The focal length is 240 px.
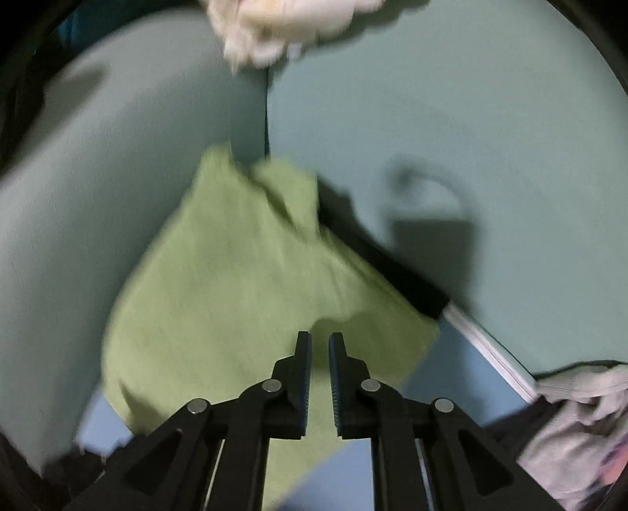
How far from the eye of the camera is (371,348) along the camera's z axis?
15.8 cm

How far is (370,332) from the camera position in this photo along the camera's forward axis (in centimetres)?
16.2

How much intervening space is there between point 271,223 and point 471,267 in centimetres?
15.9

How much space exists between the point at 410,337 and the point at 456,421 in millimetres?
115

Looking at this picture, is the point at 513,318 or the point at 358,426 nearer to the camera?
the point at 358,426

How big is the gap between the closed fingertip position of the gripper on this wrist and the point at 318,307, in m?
0.034

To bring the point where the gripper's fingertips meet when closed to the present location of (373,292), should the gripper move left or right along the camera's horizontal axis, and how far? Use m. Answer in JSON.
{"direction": "right", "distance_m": 0.044}

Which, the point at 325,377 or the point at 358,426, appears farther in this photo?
the point at 325,377

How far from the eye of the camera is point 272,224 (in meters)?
0.171

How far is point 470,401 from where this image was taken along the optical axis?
0.620 ft

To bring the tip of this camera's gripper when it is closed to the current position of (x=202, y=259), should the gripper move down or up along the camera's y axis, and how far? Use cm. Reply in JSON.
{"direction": "up", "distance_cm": 4.3}

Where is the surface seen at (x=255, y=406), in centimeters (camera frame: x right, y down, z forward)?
(-1.7, 4.2, 6.4)

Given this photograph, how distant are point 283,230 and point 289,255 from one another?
0.019 metres

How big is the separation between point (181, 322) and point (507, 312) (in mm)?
260

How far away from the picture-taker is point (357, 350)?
0.513ft

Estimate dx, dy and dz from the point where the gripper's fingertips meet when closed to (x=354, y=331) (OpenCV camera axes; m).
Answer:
(0.029, 0.007, 0.031)

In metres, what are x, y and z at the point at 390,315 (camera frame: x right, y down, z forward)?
(0.058, 0.034, 0.168)

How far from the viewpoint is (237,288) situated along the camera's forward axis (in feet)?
0.527

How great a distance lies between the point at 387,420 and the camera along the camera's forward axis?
5.6cm

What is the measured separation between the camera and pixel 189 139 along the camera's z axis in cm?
15.7

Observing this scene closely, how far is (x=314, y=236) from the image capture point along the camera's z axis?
0.174 meters

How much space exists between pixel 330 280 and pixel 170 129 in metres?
0.167

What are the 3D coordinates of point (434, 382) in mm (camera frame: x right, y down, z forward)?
(125, 115, 200)

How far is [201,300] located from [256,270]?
0.045 m

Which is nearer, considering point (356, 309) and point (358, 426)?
point (358, 426)
